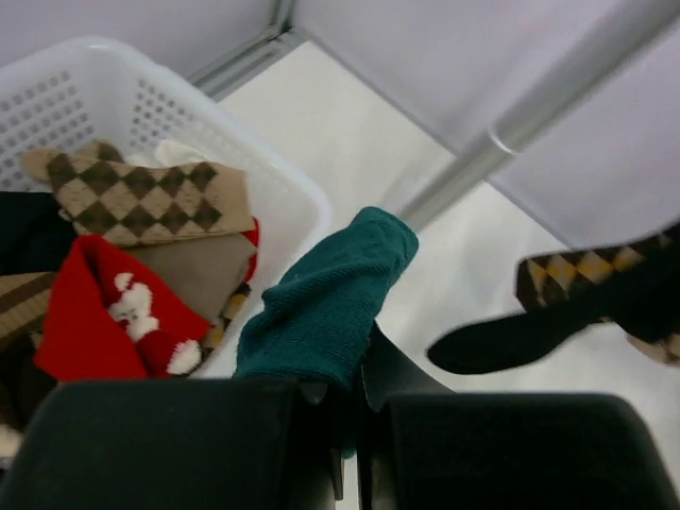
Relative to the camera, pixel (67, 172) sits at a depth of 12.8 inches.
The real-world distance between pixel (94, 366) and pixel (55, 302) is approximately 2.0 inches.
The estimated depth of pixel (455, 453) from the camera is 1.2 inches.
The camera sees pixel (55, 302) at a depth of 10.9 inches.
Pixel (286, 410) sits 1.5 inches from the camera.
Judging by eye, pixel (94, 366) is 10.8 inches from the camera.
Seen from the camera, pixel (170, 303) lies at a depth of 11.2 inches.
From pixel (192, 273) to pixel (67, 172) it is 5.2 inches.
